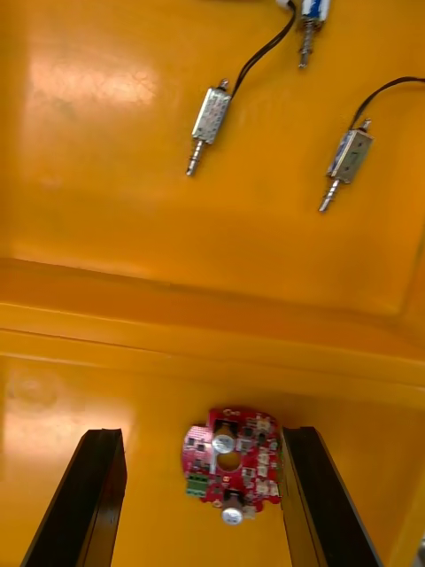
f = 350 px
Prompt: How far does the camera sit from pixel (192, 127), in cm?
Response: About 21.6 centimeters.

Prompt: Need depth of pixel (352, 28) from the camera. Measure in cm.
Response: About 20.6 centimeters.

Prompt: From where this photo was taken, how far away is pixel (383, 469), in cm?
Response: About 24.1 centimeters.

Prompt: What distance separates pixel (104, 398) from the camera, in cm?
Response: About 25.8 centimeters.

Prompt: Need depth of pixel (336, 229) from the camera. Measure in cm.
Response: About 23.5 centimeters.

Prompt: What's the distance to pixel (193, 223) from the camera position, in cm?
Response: About 23.1 centimeters.

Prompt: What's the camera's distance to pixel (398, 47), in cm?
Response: About 20.9 centimeters.

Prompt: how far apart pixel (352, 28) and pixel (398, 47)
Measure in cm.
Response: About 3.1 centimeters.

